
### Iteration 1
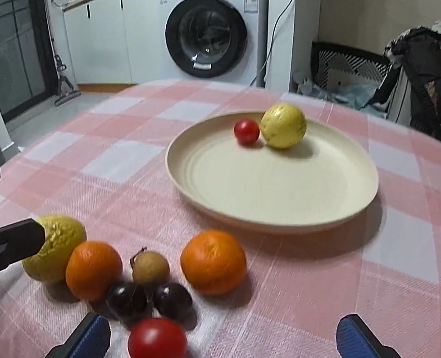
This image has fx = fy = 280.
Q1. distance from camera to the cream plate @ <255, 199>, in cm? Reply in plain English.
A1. Estimated at 22.8 centimetres.

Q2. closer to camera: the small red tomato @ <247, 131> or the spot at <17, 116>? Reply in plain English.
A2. It looks like the small red tomato @ <247, 131> is nearer.

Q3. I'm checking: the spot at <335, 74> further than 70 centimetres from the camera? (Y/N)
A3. Y


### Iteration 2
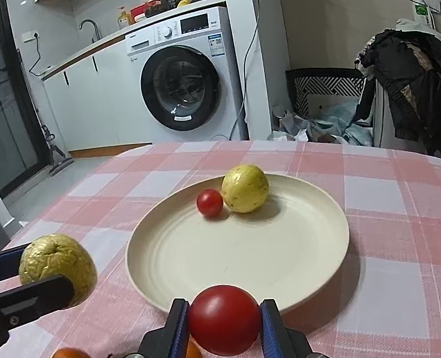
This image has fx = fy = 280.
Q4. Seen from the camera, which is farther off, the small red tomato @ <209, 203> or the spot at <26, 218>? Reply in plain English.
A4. The spot at <26, 218> sits farther back.

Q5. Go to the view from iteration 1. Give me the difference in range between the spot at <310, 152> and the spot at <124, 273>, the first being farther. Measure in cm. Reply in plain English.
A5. I'd say 11.6 centimetres.

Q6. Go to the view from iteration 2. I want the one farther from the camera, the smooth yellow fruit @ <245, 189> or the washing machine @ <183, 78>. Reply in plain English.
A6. The washing machine lies farther out.


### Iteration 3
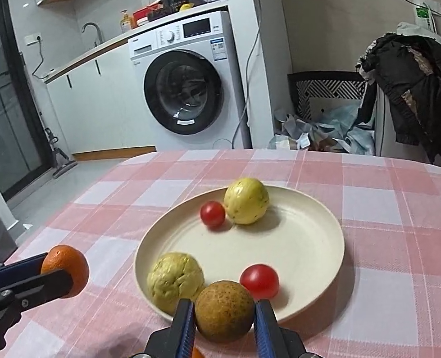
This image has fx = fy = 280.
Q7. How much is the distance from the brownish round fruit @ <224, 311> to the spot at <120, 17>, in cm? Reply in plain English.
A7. Best guess: 245.9 centimetres.

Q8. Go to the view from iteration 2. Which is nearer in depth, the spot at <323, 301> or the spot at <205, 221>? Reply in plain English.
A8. Closer: the spot at <323, 301>

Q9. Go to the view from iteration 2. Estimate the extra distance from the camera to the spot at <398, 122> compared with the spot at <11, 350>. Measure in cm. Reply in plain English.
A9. by 61.5 centimetres

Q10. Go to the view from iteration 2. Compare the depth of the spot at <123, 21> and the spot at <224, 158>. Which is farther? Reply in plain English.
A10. The spot at <123, 21> is further away.

